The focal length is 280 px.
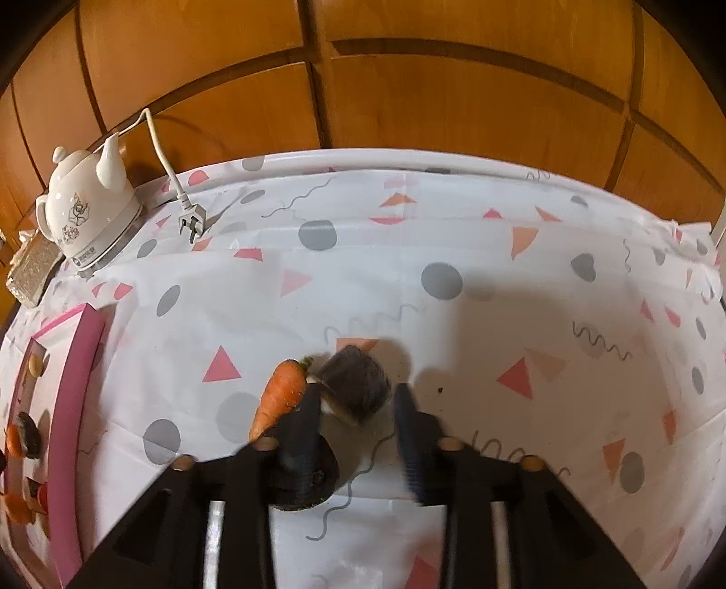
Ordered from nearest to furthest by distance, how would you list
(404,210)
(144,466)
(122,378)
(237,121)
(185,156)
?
(144,466)
(122,378)
(404,210)
(237,121)
(185,156)

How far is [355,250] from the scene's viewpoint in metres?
0.21

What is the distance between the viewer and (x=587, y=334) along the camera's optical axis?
0.505 ft

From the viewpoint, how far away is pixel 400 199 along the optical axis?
9.70 inches

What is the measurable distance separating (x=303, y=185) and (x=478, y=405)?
0.865 ft

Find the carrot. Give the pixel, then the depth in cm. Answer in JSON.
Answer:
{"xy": [279, 399], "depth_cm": 13.2}

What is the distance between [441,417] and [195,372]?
0.15 m

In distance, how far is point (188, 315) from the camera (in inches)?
7.12

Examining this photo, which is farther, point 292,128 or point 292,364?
point 292,128

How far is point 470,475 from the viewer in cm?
6.1

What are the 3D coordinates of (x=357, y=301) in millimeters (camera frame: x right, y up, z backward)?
(0, 10, -184)

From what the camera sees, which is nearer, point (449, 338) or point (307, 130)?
point (449, 338)

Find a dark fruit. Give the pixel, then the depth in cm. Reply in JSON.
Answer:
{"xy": [359, 383], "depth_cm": 11.7}

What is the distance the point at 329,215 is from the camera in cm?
23.5

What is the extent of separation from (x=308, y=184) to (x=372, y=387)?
238mm

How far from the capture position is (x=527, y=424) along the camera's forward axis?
0.13 metres

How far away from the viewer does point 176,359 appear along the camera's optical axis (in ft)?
0.53

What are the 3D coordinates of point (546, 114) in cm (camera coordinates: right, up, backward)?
(21.0, 22.4, -19.4)

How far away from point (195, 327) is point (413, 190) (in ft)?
0.76
